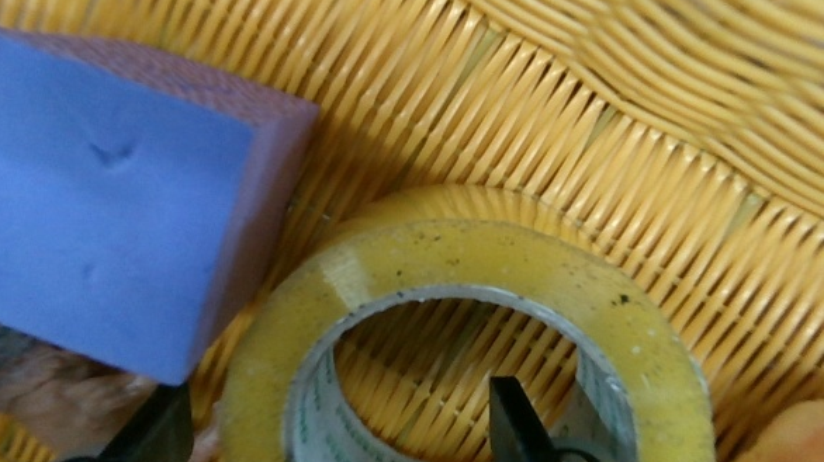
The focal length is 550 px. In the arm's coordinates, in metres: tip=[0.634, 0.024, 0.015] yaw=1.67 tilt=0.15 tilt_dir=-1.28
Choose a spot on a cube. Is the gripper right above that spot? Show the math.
Cube: pixel (108, 218)
Going straight down, the gripper lands at: (341, 389)
Offset right in the image ≈ -0.037 m
Offset up in the image ≈ 0.061 m
Image right, in the arm's axes = (cos(yaw), sin(yaw)) = (cos(1.67), sin(1.67)) = (-0.099, 0.995)
Image up, in the arm's axes = (-sin(yaw), cos(yaw)) = (-0.995, -0.099)
Move = offset right · image right + offset up · image up = -0.037 · (-0.099, 0.995) + 0.061 · (-0.995, -0.099) = (-0.057, -0.043) m
Goal = tip + move = (0.634, 0.024) + (-0.057, -0.043) = (0.577, -0.019) m
Length of the move = √((-0.057)² + (-0.043)²) = 0.071 m
Lined up (within 0.02 m)? 0.071 ≥ 0.02, so no
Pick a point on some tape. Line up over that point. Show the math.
Tape: pixel (487, 253)
Going straight down, the gripper lands at: (341, 389)
Offset right in the image ≈ 0.039 m
Offset up in the image ≈ 0.053 m
Image right, in the arm's axes = (cos(yaw), sin(yaw)) = (cos(1.67), sin(1.67)) = (-0.099, 0.995)
Image up, in the arm's axes = (-sin(yaw), cos(yaw)) = (-0.995, -0.099)
Move = offset right · image right + offset up · image up = 0.039 · (-0.099, 0.995) + 0.053 · (-0.995, -0.099) = (-0.057, 0.034) m
Goal = tip + move = (0.634, 0.024) + (-0.057, 0.034) = (0.577, 0.058) m
Length of the move = √((-0.057)² + 0.034²) = 0.066 m
Lined up already (within 0.02 m)? 0.066 ≥ 0.02, so no
